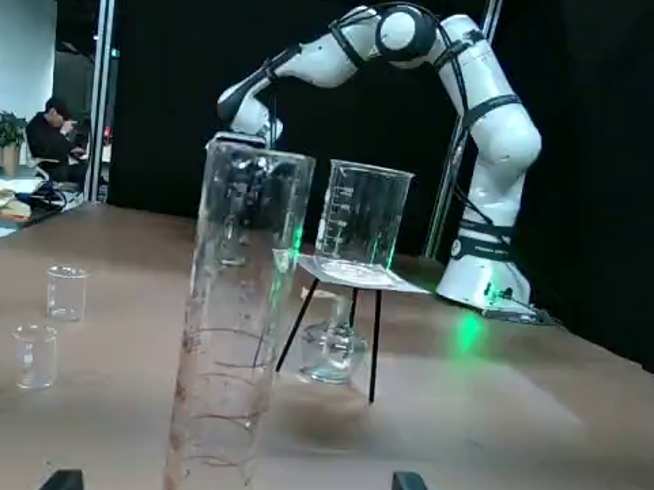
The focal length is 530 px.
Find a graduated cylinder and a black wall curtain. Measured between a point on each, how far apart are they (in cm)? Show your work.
Graduated cylinder: pixel (219, 410), depth ≈ 16.6 cm
Black wall curtain: pixel (241, 56), depth ≈ 157.4 cm
Difference across the image ≈ 78.9 cm
Depth difference = 157.4 - 16.6 = 140.8 cm
Distance = sqrt(difference across the image^2 + depth difference^2) = sqrt(78.9^2 + 140.8^2) = 161.4 cm
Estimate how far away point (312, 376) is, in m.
0.622
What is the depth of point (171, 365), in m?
0.585
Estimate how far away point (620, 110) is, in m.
1.063
